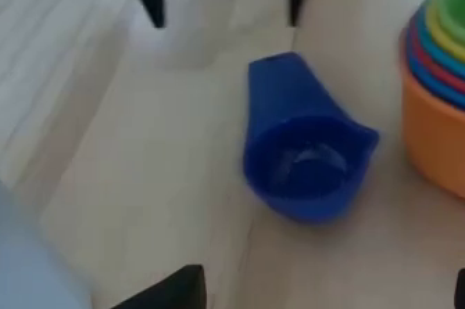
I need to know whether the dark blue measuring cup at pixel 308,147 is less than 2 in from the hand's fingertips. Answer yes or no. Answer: No.
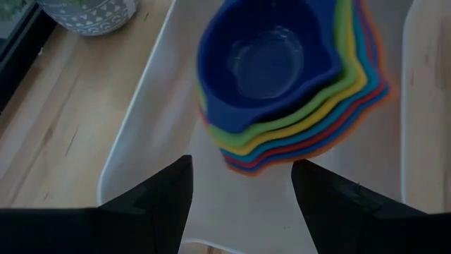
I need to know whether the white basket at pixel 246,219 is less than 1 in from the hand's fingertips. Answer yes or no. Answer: No.
